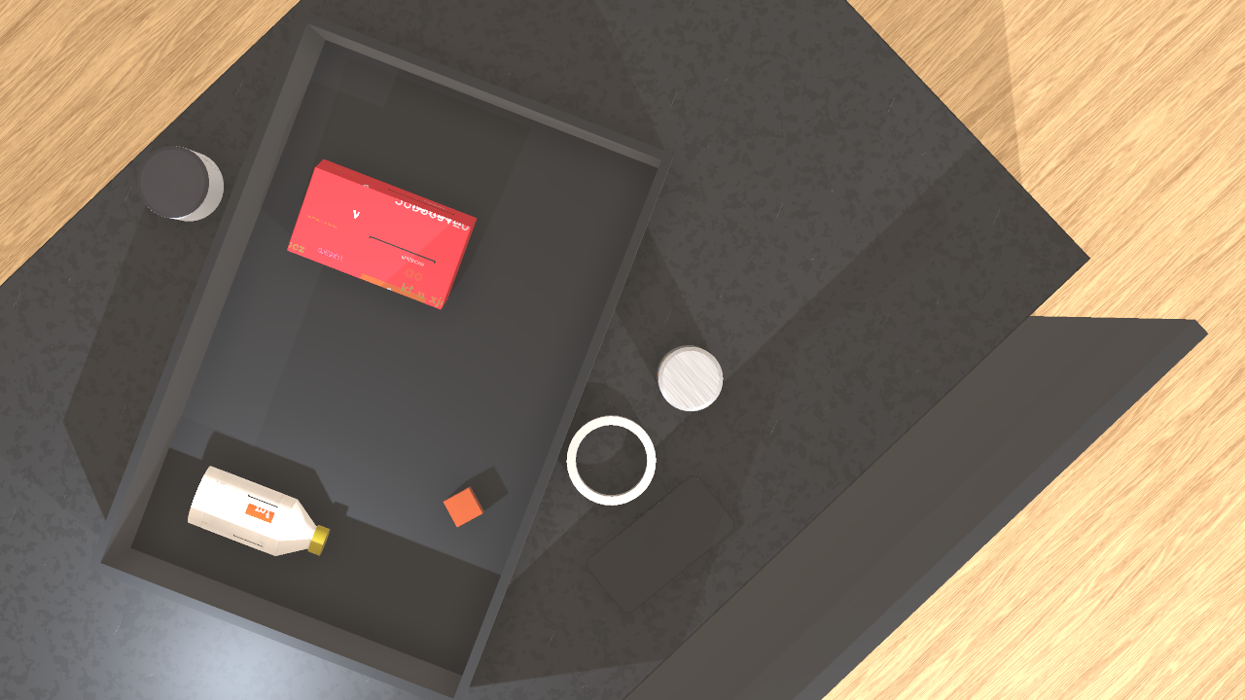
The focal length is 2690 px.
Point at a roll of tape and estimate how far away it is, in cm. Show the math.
Location: (603, 497)
Edge pixels: (611, 415), (611, 505)
Apparent span = 505 − 415 = 90 px
Physical span ≈ 9.5 cm
Distance from the camera = focal length × physical span / apparent span = 2690 × 9.5 / 90 = 283.9 cm
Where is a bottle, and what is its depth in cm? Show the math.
Location: (254, 515)
Edge pixels: (196, 492), (324, 542)
Apparent span = √((324 − 196)² + (542 − 492)²) = 137 px
Physical span ≈ 14.4 cm
Distance from the camera = focal length × physical span / apparent span = 2690 × 14.4 / 137 = 282.7 cm
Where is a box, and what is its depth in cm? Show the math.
Location: (381, 233)
Edge pixels: (303, 203), (459, 264)
Apparent span = √((459 − 303)² + (264 − 203)²) = 168 px
Physical span ≈ 17.5 cm
Distance from the camera = focal length × physical span / apparent span = 2690 × 17.5 / 168 = 280.2 cm
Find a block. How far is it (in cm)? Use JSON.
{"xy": [463, 507], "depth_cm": 283.9}
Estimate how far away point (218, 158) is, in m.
2.867
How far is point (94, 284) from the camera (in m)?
2.869
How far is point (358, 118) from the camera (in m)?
2.863
